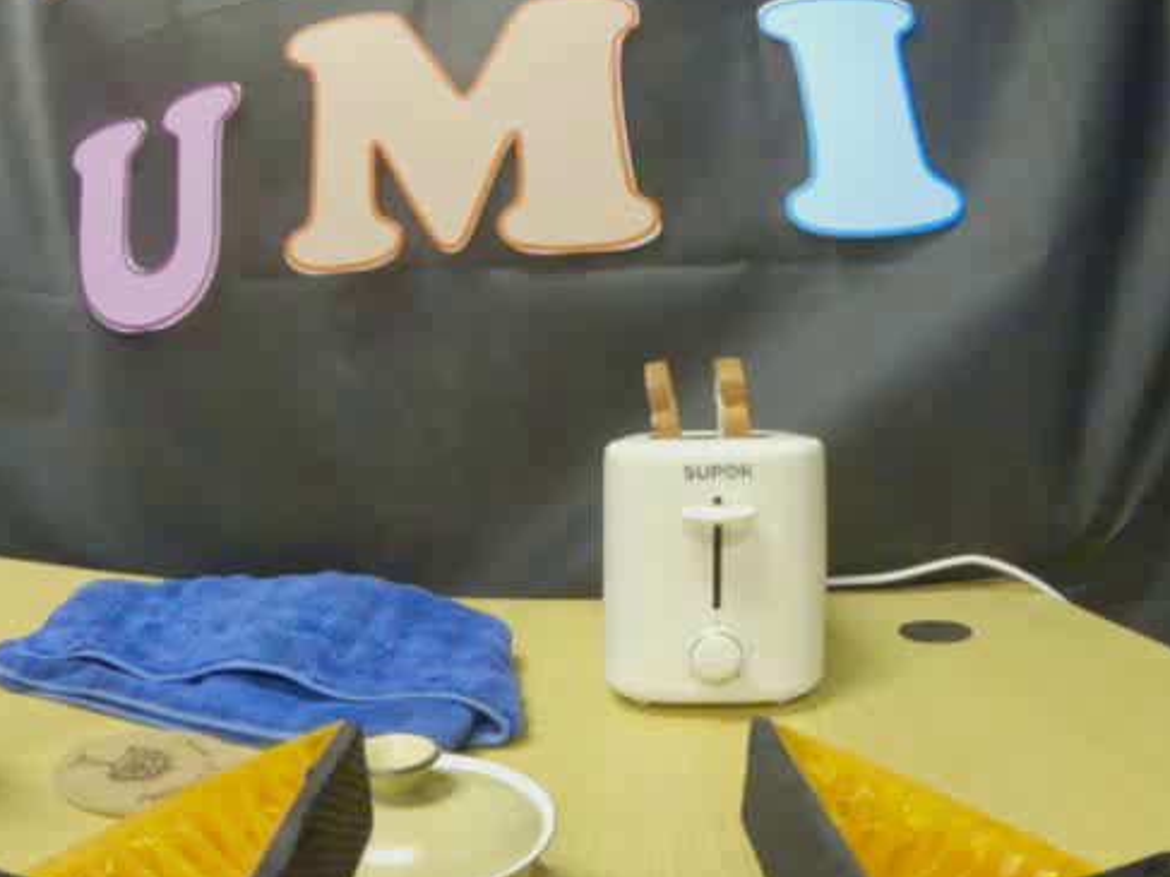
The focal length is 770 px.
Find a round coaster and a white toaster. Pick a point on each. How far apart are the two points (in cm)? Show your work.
Round coaster: pixel (135, 765), depth ≈ 31.3 cm
White toaster: pixel (712, 500), depth ≈ 45.4 cm
Offset across the image ≈ 34.1 cm
Depth offset = 45.4 - 31.3 = 14.1 cm
Total distance = sqrt(offset across the image^2 + depth offset^2) = sqrt(34.1^2 + 14.1^2) = 36.9 cm
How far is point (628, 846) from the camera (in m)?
0.286
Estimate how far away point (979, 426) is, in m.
0.738
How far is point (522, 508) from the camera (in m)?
0.821
